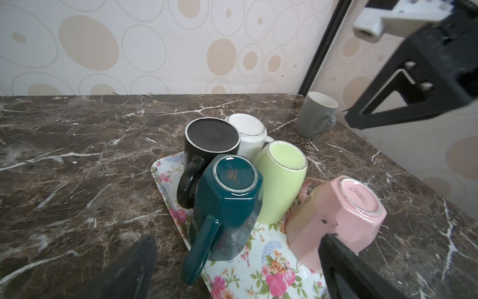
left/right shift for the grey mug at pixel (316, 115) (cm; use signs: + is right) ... 20.6
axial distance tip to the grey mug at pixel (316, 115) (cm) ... 35.9
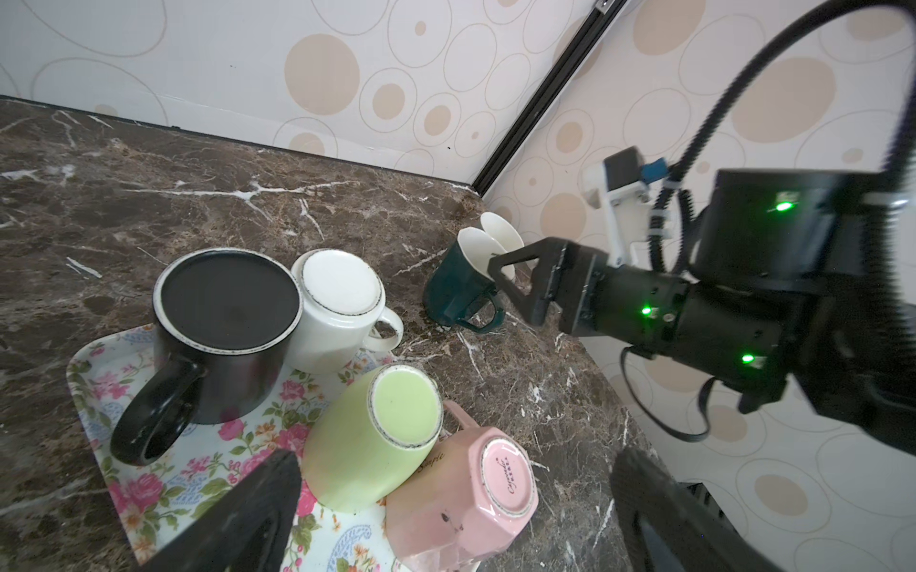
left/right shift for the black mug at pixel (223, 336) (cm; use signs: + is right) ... -13.4
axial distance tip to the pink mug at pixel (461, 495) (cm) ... 6.5
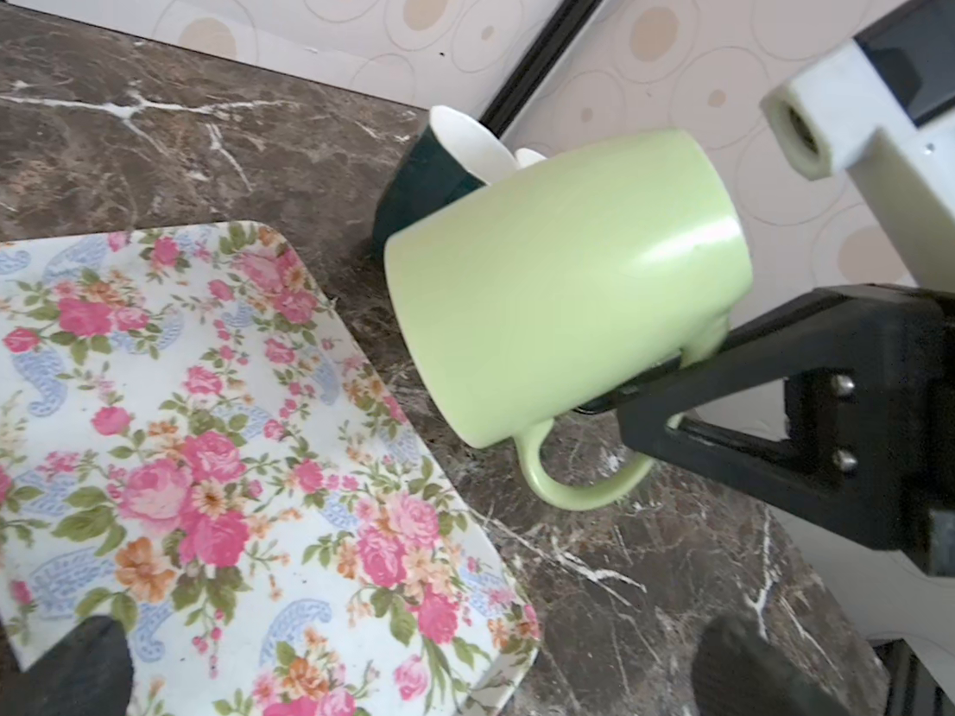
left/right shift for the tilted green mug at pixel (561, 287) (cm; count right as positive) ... 4.7
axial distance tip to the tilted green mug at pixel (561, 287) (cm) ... 10.3
